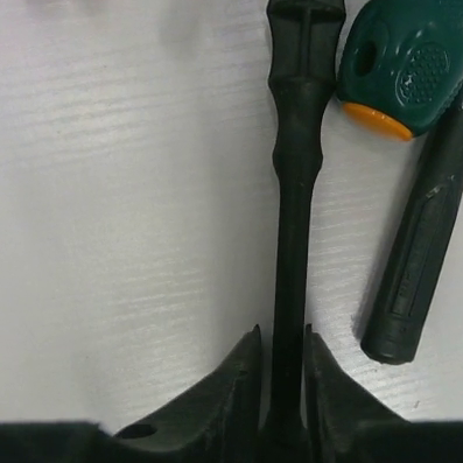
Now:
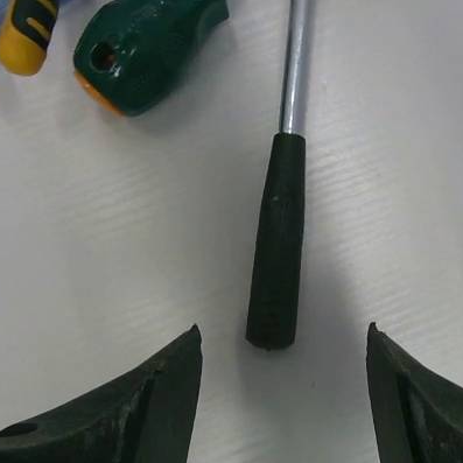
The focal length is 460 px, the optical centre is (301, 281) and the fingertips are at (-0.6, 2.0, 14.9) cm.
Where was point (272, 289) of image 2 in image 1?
[407, 301]
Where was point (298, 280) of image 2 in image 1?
[433, 291]
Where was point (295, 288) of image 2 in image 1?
[428, 301]
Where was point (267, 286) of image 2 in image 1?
[403, 295]
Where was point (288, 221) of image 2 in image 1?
[443, 220]
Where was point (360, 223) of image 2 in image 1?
out of view
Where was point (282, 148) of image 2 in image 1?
[454, 127]
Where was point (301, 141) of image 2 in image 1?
out of view
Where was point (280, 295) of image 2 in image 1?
[413, 308]
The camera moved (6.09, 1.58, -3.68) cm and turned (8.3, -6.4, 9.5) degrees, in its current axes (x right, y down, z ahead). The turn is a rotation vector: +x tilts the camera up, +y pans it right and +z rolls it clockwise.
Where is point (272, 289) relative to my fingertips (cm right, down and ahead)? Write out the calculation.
Match in image 1: (407, 301)
Lens distortion: small
Corrected for the turn = (407, 301) rotated by (-8.3, 6.4, -9.5) degrees = (472, 347)
Disparity in x = 472 - 272 = 200 px
Pixels from centre = 472 - 301 = 171 px
Depth = (focal length * move right - pixels from centre * move ahead) / disparity = (460 * 6.09 - 171 * (-3.68)) / 200 = (2801.4 - (-629.28)) / 200 = 3430.68 / 200 = 17.2 cm
Right of the camera = (x - centre x) * depth / focal length = (272 - 301) * 17.2 / 460 = -1.1 cm
Down from the camera = (y - centre y) * depth / focal length = (289 - 281) * 17.2 / 460 = 0.3 cm
Offset = (right, down, depth) - fingertips = (-1.1, 0.3, 17.2) - (-0.6, 2.0, 14.9) = (-0.5, -1.7, 2.3) cm
Between the fingers? no
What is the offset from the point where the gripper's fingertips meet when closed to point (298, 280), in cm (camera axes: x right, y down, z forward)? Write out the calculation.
Match in image 1: (433, 291)
Lens distortion: small
Corrected for the turn = (433, 291) rotated by (-8.3, 6.4, -9.5) degrees = (498, 332)
Disparity in x = 498 - 298 = 200 px
Pixels from centre = 498 - 301 = 197 px
Depth = (focal length * move right - pixels from centre * move ahead) / disparity = (460 * 6.09 - 197 * (-3.68)) / 200 = (2801.4 - (-724.96)) / 200 = 3526.36 / 200 = 17.6 cm
Right of the camera = (x - centre x) * depth / focal length = (298 - 301) * 17.6 / 460 = -0.1 cm
Down from the camera = (y - centre y) * depth / focal length = (280 - 281) * 17.6 / 460 = 0.0 cm
Offset = (right, down, depth) - fingertips = (-0.1, 0.0, 17.6) - (-0.6, 2.0, 14.9) = (0.5, -2.0, 2.7) cm
Between the fingers? no
